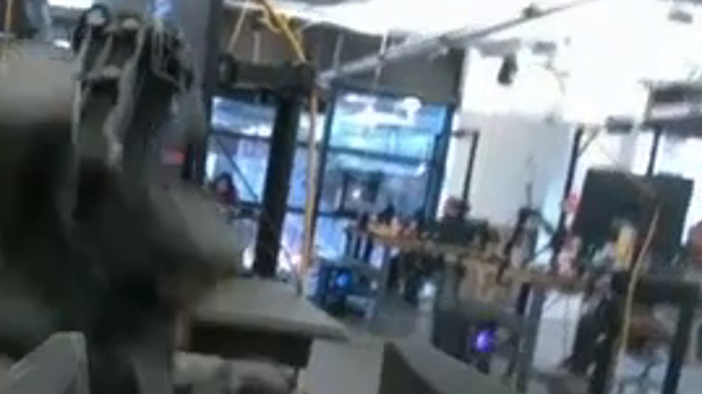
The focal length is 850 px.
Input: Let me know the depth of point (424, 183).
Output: About 5.5 metres
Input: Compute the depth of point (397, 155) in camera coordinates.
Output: About 5.5 metres
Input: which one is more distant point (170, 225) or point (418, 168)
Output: Point (418, 168)
